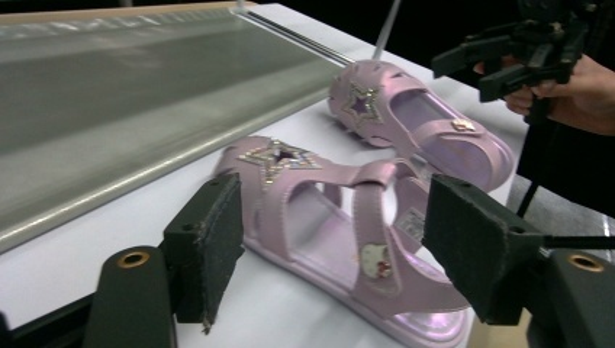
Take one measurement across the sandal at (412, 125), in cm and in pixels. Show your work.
Real span ~ 15.8 cm
Edge pixels: (341, 74), (498, 186)
Span in pixels = sqrt((498 - 341)**2 + (186 - 74)**2) = 193 px
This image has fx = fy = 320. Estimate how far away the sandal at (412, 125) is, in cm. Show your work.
Depth = focal length * real span / span in pixels = 320 * 15.8 / 193 = 26.2 cm
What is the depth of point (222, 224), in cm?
8.1
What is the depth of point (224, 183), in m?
0.09
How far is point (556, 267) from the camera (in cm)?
6.2
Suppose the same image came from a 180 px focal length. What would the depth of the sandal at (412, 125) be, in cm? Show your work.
Depth = focal length * real span / span in pixels = 180 * 15.8 / 193 = 14.7 cm
